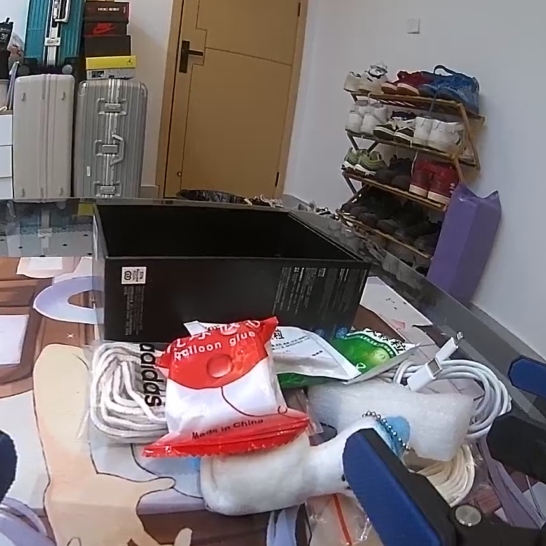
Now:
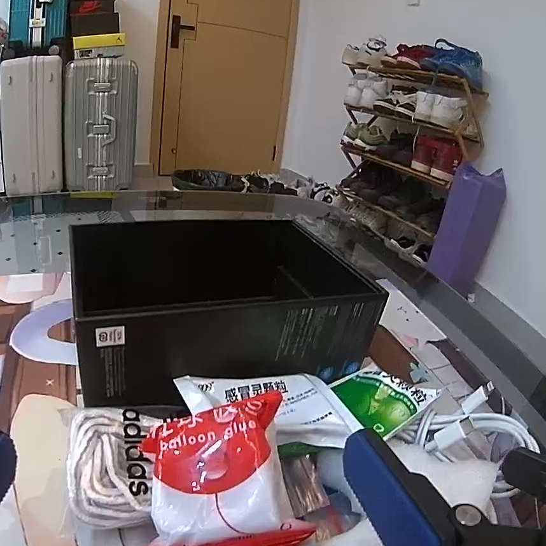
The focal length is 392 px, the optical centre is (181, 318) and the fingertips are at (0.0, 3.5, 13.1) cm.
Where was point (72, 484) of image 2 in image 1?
[94, 396]
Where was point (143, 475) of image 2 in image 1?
[157, 391]
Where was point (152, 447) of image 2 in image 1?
[166, 361]
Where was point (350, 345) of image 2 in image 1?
[338, 309]
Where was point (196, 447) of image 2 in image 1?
[205, 354]
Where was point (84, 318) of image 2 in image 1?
[112, 258]
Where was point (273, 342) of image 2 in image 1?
[269, 296]
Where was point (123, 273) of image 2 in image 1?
[142, 239]
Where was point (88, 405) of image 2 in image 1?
[109, 339]
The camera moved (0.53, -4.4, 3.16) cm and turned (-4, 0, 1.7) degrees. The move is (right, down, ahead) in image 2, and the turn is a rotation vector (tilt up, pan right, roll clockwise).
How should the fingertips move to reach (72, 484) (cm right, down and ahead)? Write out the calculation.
Same point in image 1: (94, 396)
Lens distortion: too large to triangulate
Estimated depth ≈ 14.8 cm
Right of the camera ≈ -4.5 cm
Down from the camera ≈ 6.9 cm
From the fingertips = (right, down, depth) − fingertips = (-4.5, 6.9, 14.8) − (0.0, 3.5, 13.1) = (-4.5, 3.4, 1.7) cm
Between the fingers? no
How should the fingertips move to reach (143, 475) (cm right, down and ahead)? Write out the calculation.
Same point in image 1: (157, 391)
Lens distortion: too large to triangulate
Estimated depth ≈ 15.6 cm
Right of the camera ≈ -1.6 cm
Down from the camera ≈ 6.6 cm
From the fingertips = (right, down, depth) − fingertips = (-1.6, 6.6, 15.6) − (0.0, 3.5, 13.1) = (-1.6, 3.1, 2.5) cm
Between the fingers? no
